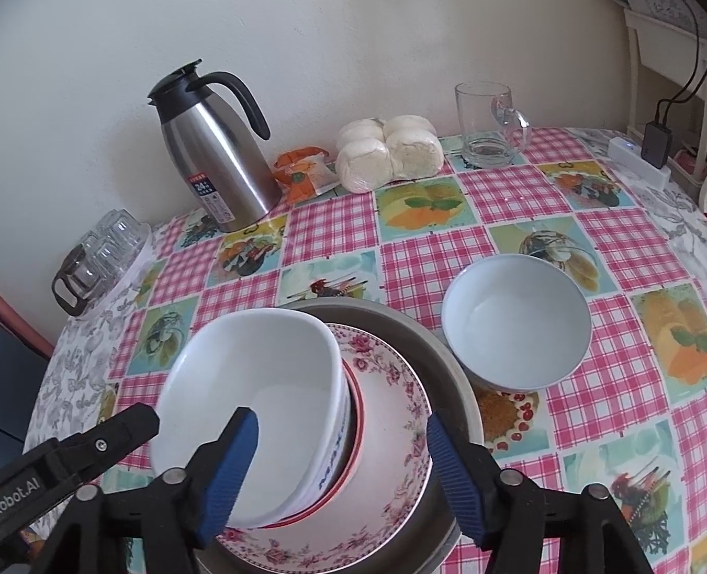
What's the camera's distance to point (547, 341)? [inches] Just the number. 8.3
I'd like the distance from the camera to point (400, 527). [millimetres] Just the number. 134
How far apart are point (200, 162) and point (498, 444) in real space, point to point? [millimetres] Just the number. 483
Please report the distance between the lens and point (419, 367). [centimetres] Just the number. 20.2
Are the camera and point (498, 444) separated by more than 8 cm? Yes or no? yes
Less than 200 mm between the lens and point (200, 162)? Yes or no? no
